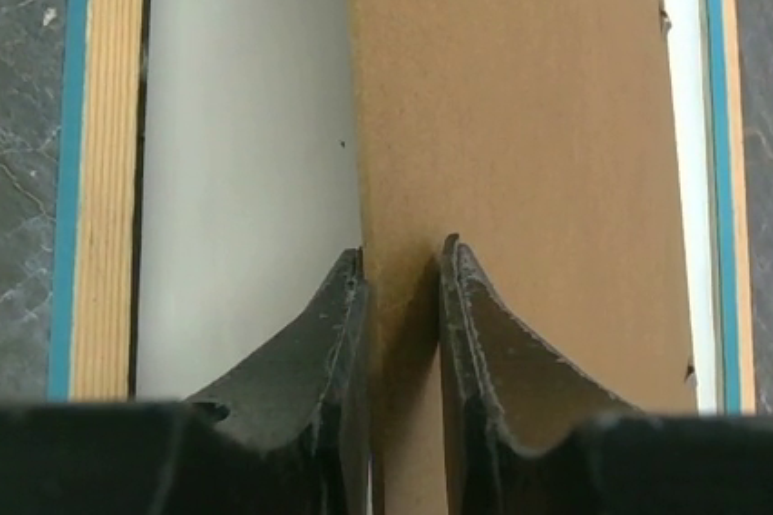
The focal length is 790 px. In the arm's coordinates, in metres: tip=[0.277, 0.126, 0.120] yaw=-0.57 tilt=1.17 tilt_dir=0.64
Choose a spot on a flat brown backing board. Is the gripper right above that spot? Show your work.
Flat brown backing board: pixel (503, 62)
Where the gripper would land: (183, 273)
Error right in the image ≈ 0.044 m
Error up in the image ≈ 0.051 m
Image right, in the arm's axes = (cos(yaw), sin(yaw)) = (cos(-0.57), sin(-0.57)) = (0.842, -0.540)
Image up, in the arm's axes = (-sin(yaw), cos(yaw)) = (0.540, 0.842)
Move = error right × image right + error up × image up = 0.044 × (0.842, -0.540) + 0.051 × (0.540, 0.842) = (0.065, 0.019) m
Goal = tip + move = (0.277, 0.126) + (0.065, 0.019) = (0.342, 0.145) m
Distance to move = √(0.065² + 0.019²) = 0.068 m
Lined up (within 0.02 m)? 0.068 ≥ 0.02, so no
